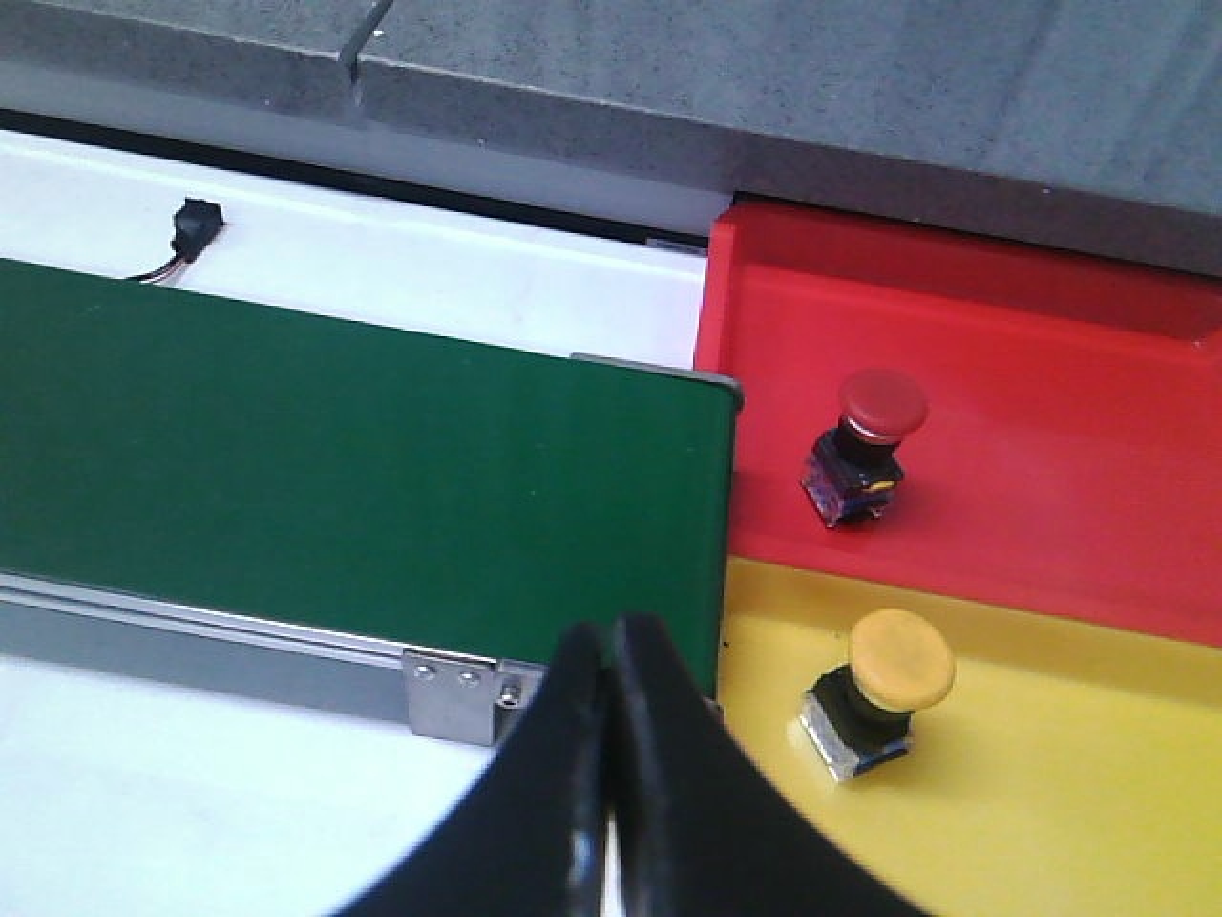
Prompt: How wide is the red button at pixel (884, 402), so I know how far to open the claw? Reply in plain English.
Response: Maybe 37mm.

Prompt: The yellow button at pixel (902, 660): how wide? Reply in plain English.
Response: Just about 36mm.

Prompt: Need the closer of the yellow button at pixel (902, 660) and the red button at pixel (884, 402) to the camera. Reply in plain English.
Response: The yellow button, it seems.

